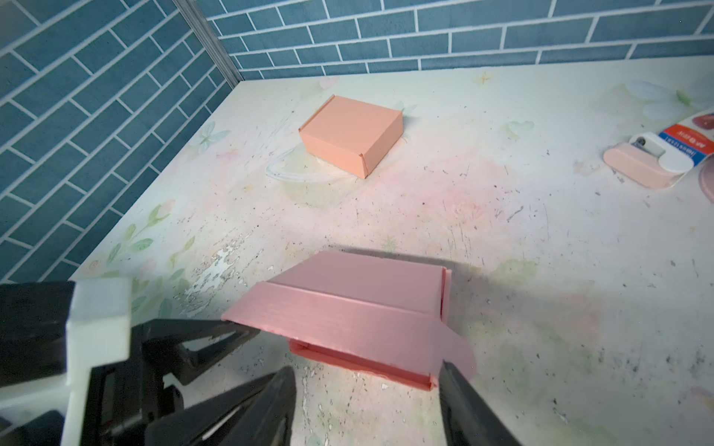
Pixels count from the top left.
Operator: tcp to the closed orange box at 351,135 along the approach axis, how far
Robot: It's 14in.
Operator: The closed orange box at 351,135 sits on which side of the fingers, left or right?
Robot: Left, judging by the image.
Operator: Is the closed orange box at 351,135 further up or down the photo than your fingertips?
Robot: The closed orange box at 351,135 is further up in the photo.
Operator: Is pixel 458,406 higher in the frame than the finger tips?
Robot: No.
